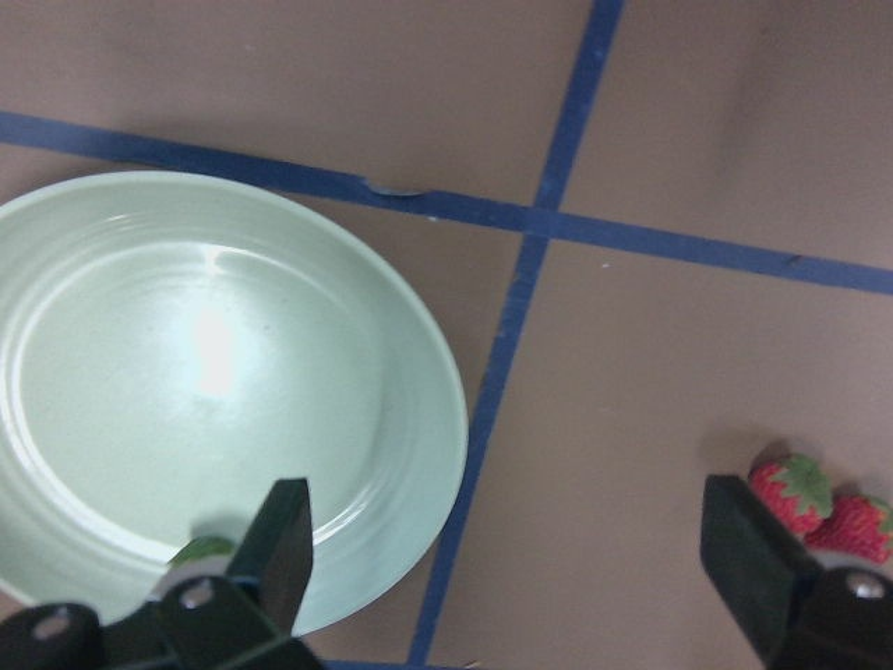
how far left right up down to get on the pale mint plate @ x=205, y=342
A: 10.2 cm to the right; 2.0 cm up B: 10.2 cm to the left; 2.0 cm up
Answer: B
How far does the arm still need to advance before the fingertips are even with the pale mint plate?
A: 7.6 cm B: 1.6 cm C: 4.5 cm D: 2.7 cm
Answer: A
